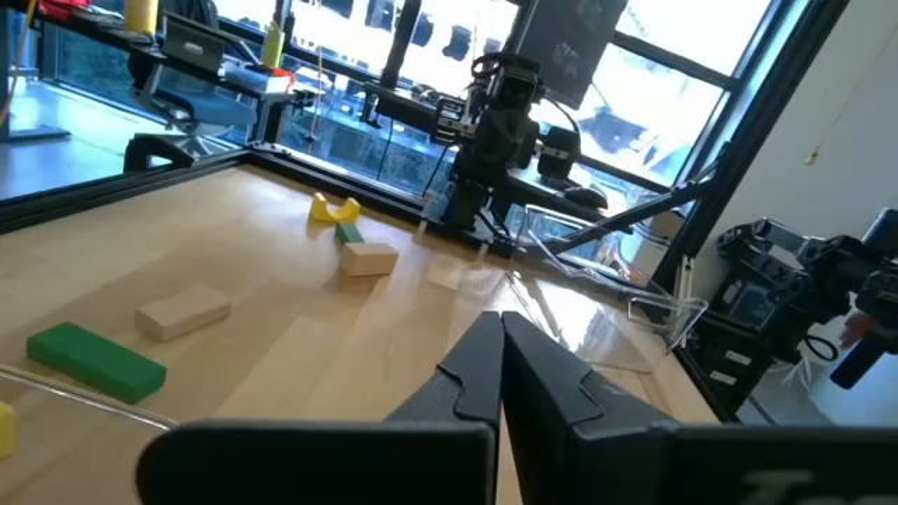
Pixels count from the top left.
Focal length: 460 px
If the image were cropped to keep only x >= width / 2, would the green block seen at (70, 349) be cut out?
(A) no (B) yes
B
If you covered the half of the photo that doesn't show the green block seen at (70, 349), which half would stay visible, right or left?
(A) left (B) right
A
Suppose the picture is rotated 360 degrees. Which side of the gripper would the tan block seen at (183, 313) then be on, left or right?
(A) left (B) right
A
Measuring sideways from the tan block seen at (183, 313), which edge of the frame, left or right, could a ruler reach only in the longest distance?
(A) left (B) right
B
